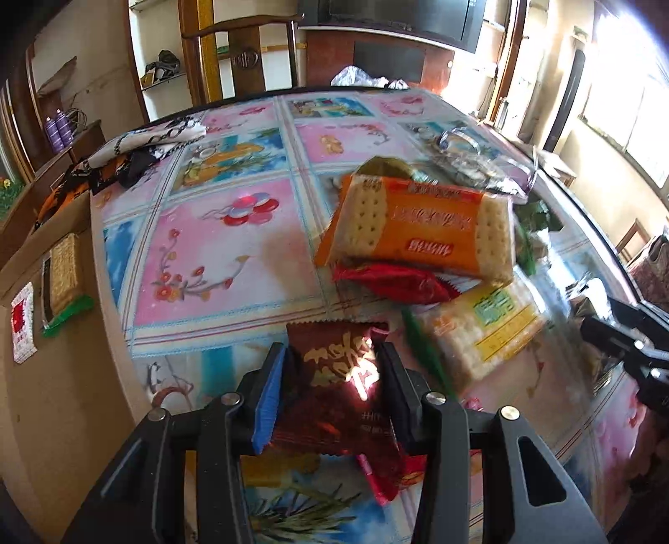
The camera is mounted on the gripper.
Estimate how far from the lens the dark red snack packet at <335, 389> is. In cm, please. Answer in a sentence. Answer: The dark red snack packet at <335, 389> appears at a camera distance of 9 cm.
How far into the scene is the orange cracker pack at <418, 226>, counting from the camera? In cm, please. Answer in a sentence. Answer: Relative to the camera, the orange cracker pack at <418, 226> sits at a depth of 14 cm.
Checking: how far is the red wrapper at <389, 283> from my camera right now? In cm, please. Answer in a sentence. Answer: The red wrapper at <389, 283> appears at a camera distance of 13 cm.
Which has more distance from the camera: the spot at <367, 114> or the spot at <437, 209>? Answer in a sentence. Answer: In this photo, of the spot at <437, 209> and the spot at <367, 114>, the more distant one is the spot at <367, 114>.
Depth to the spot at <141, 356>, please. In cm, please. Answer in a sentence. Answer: The spot at <141, 356> has a depth from the camera of 12 cm.
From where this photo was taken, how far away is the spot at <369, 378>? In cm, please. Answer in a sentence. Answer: The range from the camera to the spot at <369, 378> is 10 cm.
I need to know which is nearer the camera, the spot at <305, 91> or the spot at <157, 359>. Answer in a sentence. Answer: Depth-wise, of the spot at <305, 91> and the spot at <157, 359>, the nearer is the spot at <157, 359>.
